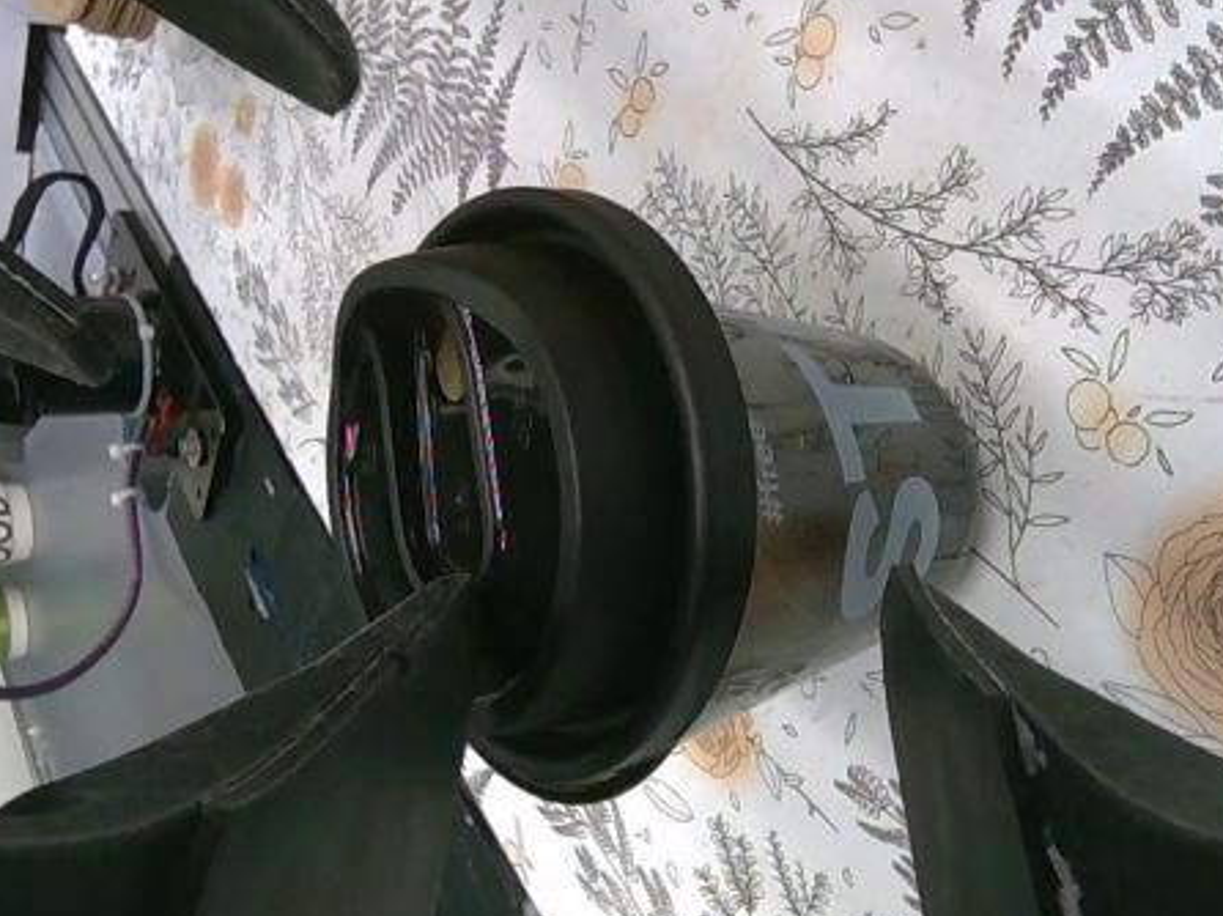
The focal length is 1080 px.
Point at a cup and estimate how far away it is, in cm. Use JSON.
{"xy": [681, 492], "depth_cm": 13.9}
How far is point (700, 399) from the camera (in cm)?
13.6
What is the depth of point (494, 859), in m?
0.373
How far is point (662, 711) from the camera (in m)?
0.143
